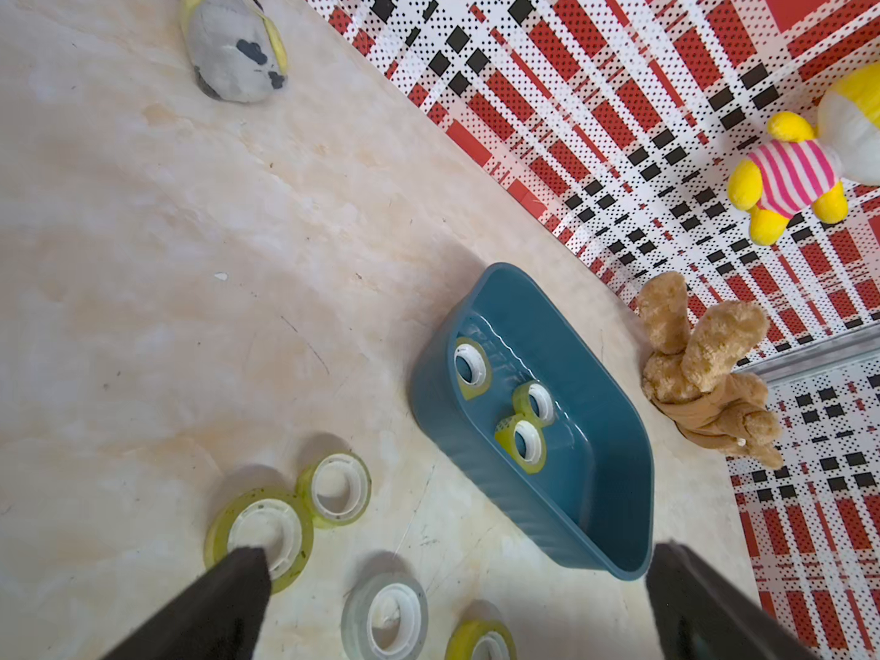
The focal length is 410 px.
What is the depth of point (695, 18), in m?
0.43
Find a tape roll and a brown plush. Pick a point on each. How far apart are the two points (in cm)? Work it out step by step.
Tape roll: at (264, 520), depth: about 22.4 cm
Brown plush: at (711, 400), depth: about 55.4 cm
Offset in the image plane: about 44.5 cm
Depth offset = 55.4 - 22.4 = 33.0 cm
Total distance = sqrt(offset in the image plane^2 + depth offset^2) = sqrt(44.5^2 + 33.0^2) = 55.4 cm
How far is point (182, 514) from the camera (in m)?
0.20
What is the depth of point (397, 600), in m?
0.25
